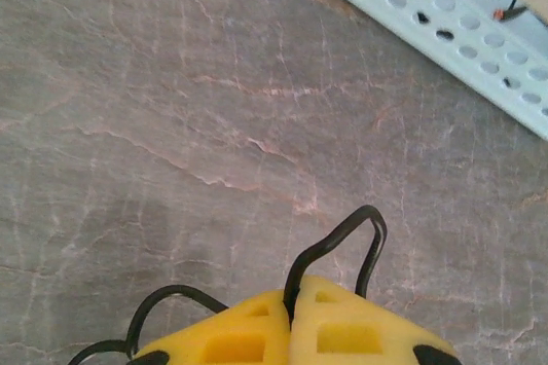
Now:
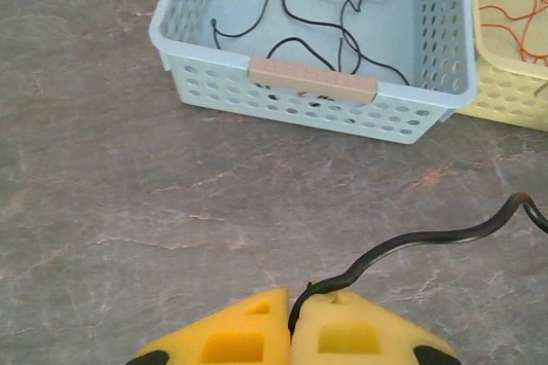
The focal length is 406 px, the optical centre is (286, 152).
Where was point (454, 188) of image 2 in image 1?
out of view
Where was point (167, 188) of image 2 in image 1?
[222, 81]
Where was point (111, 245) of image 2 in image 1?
[108, 144]
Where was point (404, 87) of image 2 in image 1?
out of view
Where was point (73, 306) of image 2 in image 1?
[14, 232]
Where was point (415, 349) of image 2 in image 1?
on the gripper
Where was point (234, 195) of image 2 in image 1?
[319, 130]
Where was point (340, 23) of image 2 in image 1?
out of view
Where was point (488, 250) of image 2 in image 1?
out of view
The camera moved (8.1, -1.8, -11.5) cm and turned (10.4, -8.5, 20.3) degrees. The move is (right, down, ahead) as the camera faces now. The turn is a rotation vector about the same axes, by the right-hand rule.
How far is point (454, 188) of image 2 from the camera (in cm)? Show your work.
Same point in image 1: out of view, so can't triangulate
Depth ≈ 31.9 cm
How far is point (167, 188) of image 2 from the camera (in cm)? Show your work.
Same point in image 1: (222, 81)
Lens distortion: small
Corrected for the turn = (222, 81) rotated by (-10.4, 8.5, -20.3) degrees = (275, 170)
Parallax in x = 275 − 167 = 108 px
Pixels from centre = 275 − 286 = -11 px
Depth = (focal length × move right − pixels from centre × move ahead) / parallax = (406 × 8.1 − (-11) × (-11.5)) / 108 = (3288.6 − 126.5) / 108 = 3162.1 / 108 = 29.3 cm
